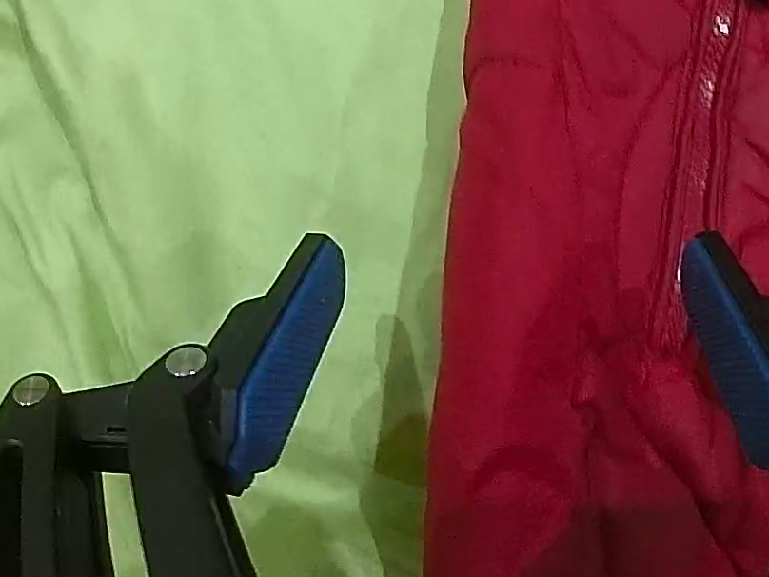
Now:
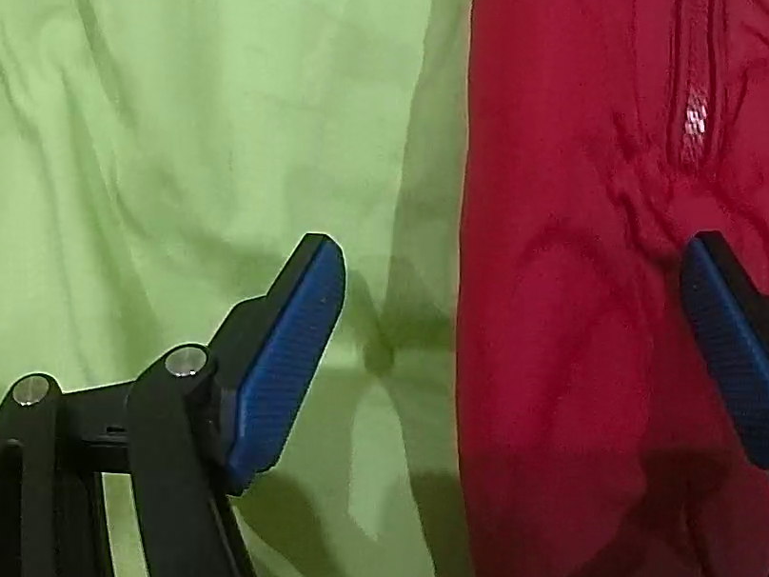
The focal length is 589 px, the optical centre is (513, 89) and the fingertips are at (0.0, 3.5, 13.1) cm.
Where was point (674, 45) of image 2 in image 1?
[664, 221]
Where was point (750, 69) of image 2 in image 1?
[747, 237]
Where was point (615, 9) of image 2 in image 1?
[601, 195]
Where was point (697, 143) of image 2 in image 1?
[681, 326]
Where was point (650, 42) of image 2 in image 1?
[636, 226]
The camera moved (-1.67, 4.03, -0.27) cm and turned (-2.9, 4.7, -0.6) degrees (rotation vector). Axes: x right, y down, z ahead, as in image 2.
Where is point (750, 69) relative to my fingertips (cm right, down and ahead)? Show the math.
Same point in image 1: (747, 237)
Lens distortion: too large to triangulate
Depth by eye ≈ 16.3 cm
Right of the camera ≈ 7.0 cm
Down from the camera ≈ -0.6 cm
Offset = (right, down, depth) - fingertips = (7.0, -0.6, 16.3) - (0.0, 3.5, 13.1) = (7.0, -4.1, 3.2) cm
Would closing now pinch that exact spot? no
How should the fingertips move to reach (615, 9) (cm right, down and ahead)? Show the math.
Same point in image 1: (601, 195)
Lens distortion: small
Without the rotation = (601, 195) rotated by (2.9, -4.7, 0.6) degrees = (551, 164)
Disparity in y = 164 - 9 = 155 px
Pixels from centre = 164 - 89 = 75 px
Depth = (focal length * move down - pixels from centre * move ahead) / disparity = (589 * 4.03 - 75 * (-0.27)) / 155 = (2373.67 - (-20.25)) / 155 = 2393.92 / 155 = 15.4 cm
Right of the camera = (x - centre x) * depth / focal length = (615 - 513) * 15.4 / 589 = 2.7 cm
Down from the camera = (y - centre y) * depth / focal length = (9 - 89) * 15.4 / 589 = -2.1 cm
Offset = (right, down, depth) - fingertips = (2.7, -2.1, 15.4) - (0.0, 3.5, 13.1) = (2.7, -5.6, 2.3) cm
Would closing now pinch that exact spot? no
